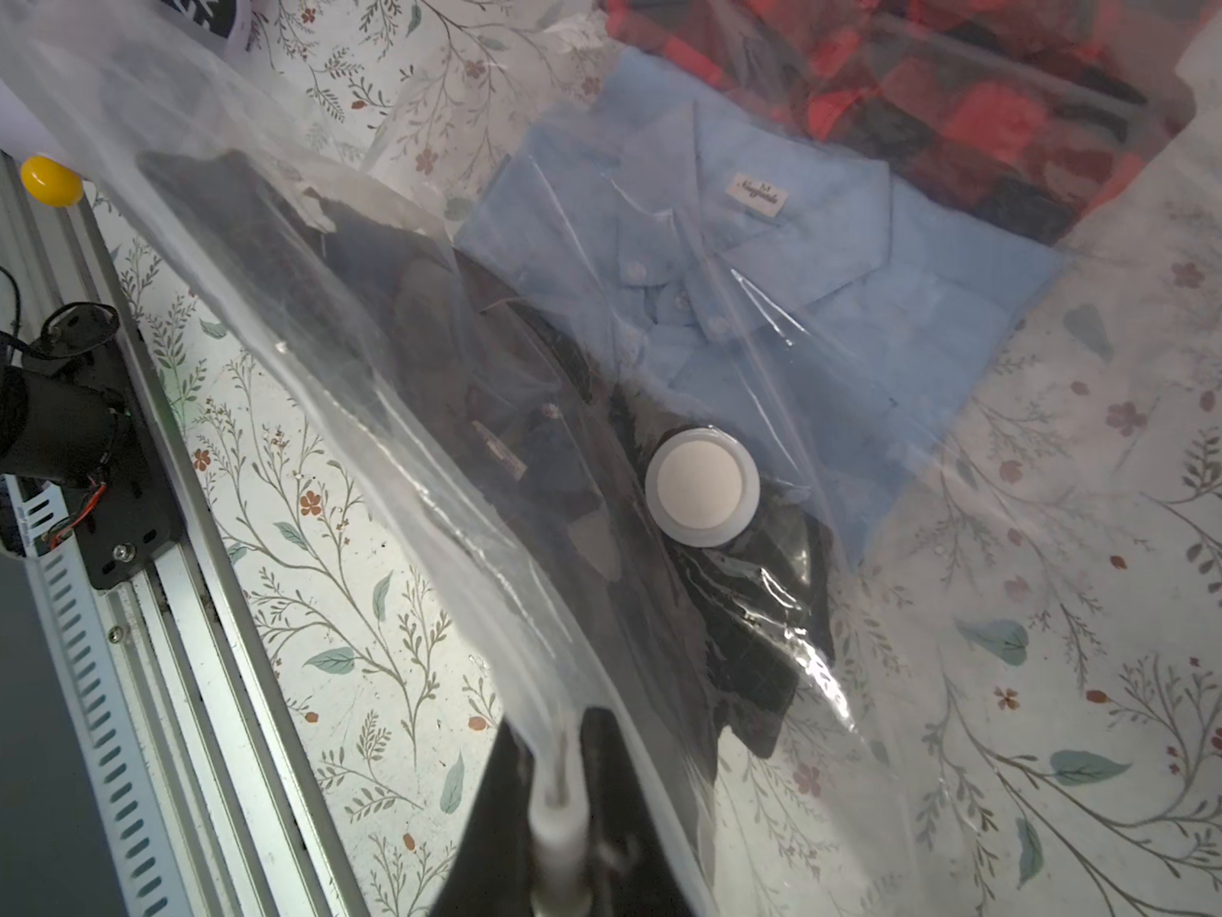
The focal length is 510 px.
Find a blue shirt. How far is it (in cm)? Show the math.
Location: (816, 326)
Edge pixels: (538, 122), (958, 410)
Apparent span = sqrt((958 - 538)^2 + (410 - 122)^2) = 509 px
Real span: about 30.8 cm
Depth = focal length * real span / apparent span = 510 * 30.8 / 509 = 30.9 cm
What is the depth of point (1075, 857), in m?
0.23
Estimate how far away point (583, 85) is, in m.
0.36
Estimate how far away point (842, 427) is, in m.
0.28
